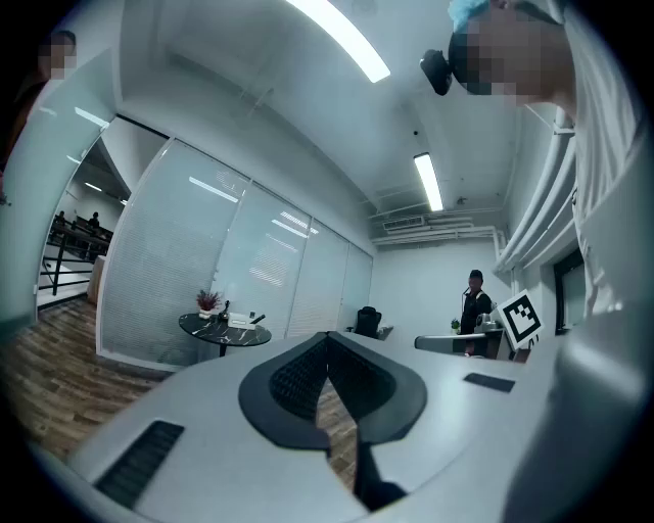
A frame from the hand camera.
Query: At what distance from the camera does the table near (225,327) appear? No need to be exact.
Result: Roughly 44 inches from the viewpoint.
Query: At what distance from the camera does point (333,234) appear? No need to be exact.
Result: Roughly 113 inches from the viewpoint.
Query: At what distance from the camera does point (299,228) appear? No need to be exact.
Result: Roughly 91 inches from the viewpoint.
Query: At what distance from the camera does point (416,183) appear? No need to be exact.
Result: Roughly 99 inches from the viewpoint.
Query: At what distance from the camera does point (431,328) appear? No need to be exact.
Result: Roughly 110 inches from the viewpoint.
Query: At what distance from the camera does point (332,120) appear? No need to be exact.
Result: Roughly 67 inches from the viewpoint.
